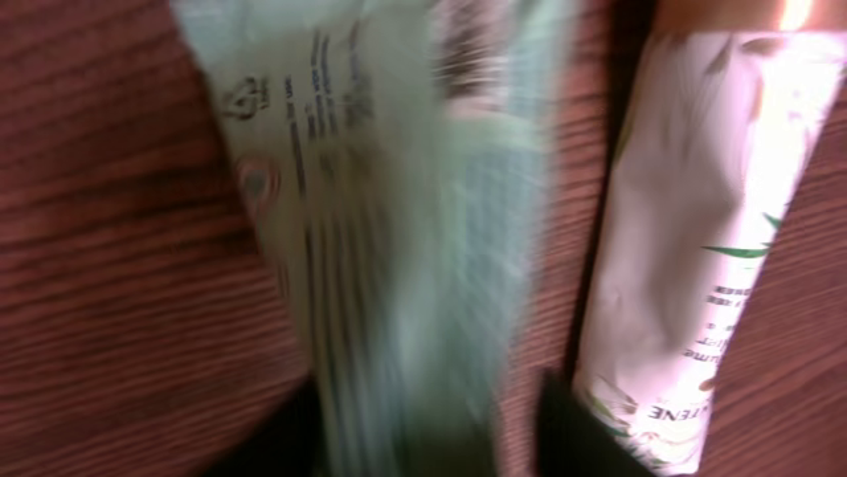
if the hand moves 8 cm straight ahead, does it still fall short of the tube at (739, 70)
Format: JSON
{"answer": false}
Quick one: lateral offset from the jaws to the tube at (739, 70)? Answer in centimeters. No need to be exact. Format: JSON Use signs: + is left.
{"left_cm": -8}
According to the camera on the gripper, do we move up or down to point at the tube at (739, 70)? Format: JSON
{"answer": "up"}
